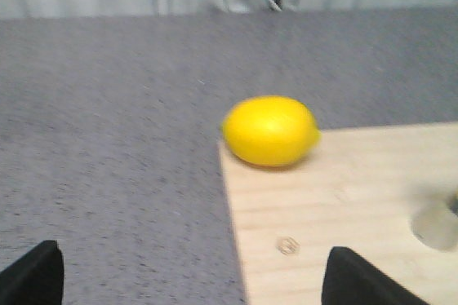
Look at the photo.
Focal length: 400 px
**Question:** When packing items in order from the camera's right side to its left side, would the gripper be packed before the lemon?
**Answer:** No

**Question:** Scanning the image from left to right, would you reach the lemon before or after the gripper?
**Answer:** After

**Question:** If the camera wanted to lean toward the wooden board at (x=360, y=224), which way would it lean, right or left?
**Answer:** Right

